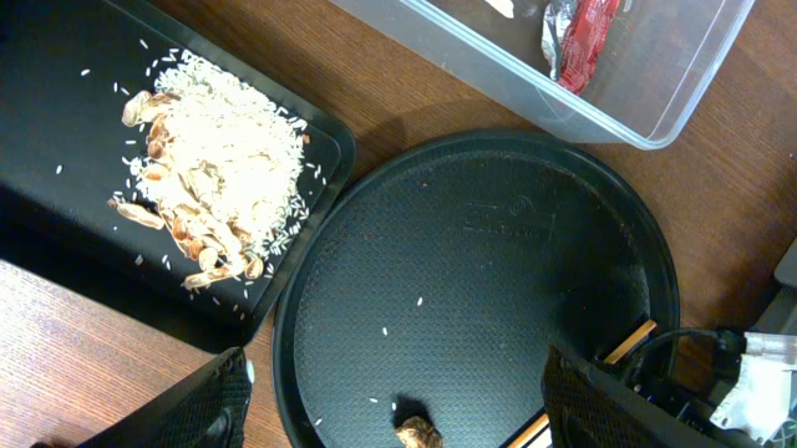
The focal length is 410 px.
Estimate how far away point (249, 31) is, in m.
0.299
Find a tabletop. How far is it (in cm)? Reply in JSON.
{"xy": [75, 349], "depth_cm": 30.2}
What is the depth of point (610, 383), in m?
0.073
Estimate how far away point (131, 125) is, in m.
0.289
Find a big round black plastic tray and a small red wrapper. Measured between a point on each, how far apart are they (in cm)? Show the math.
Big round black plastic tray: pixel (498, 325), depth ≈ 35.8 cm
Small red wrapper: pixel (582, 39), depth ≈ 31.3 cm
Difference in the image plane ≈ 24.1 cm
Depth difference = 35.8 − 31.3 = 4.5 cm
Total distance = √(difference in the image plane² + depth difference²) = √(24.1² + 4.5²) = 24.5 cm
